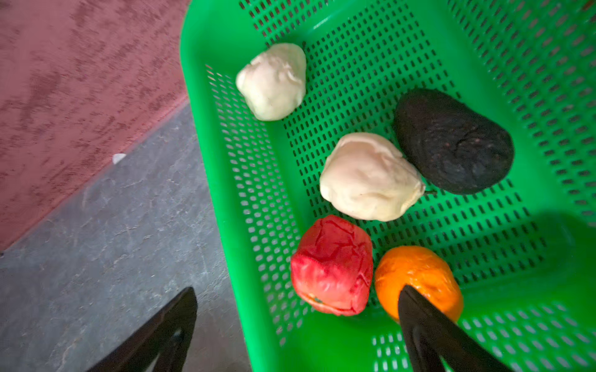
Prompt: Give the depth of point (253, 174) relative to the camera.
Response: Point (253, 174) sits 7.8 in from the camera.

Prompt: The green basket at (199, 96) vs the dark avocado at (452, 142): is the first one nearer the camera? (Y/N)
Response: N

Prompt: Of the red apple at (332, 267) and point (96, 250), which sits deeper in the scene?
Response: Of the two, the red apple at (332, 267) and point (96, 250), the farther is point (96, 250).

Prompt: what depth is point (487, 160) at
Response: Point (487, 160) sits 5.5 in from the camera.

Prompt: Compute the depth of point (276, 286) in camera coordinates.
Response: The camera sees point (276, 286) at a depth of 6.6 in.

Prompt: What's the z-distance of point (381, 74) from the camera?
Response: Point (381, 74) sits 8.5 in from the camera.

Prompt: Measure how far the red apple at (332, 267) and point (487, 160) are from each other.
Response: In the real scene, the red apple at (332, 267) and point (487, 160) are separated by 4.9 in, point to point.

